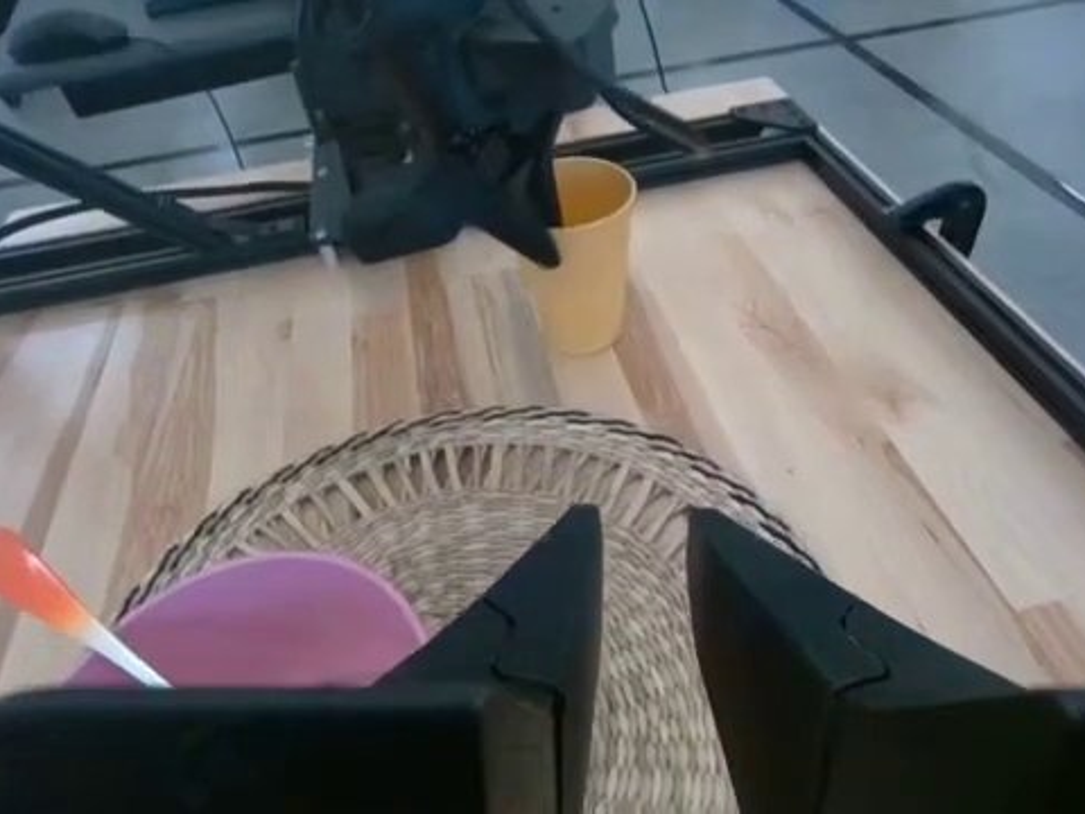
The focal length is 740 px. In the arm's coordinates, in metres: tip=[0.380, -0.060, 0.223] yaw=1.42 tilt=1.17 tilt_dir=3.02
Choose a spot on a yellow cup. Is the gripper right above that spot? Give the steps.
Yellow cup: pixel (577, 292)
Going straight down, the gripper lands: below the image
Gap right in the image: about -0.020 m
Gap up in the image: about 0.302 m
Image right, in the arm's axes = (cos(yaw), sin(yaw)) = (cos(1.42), sin(1.42)) = (0.150, 0.989)
Image up, in the arm's axes = (-sin(yaw), cos(yaw)) = (-0.989, 0.150)
Move = gap right * image right + gap up * image up = -0.020 * (0.150, 0.989) + 0.302 * (-0.989, 0.150) = (-0.302, 0.026) m
New position = tip + move = (0.380, -0.060) + (-0.302, 0.026) = (0.078, -0.034) m
Distance to move = sqrt((-0.302)^2 + 0.026^2) = 0.303 m
Lined up (within 0.02 m)? 0.303 >= 0.02, so no
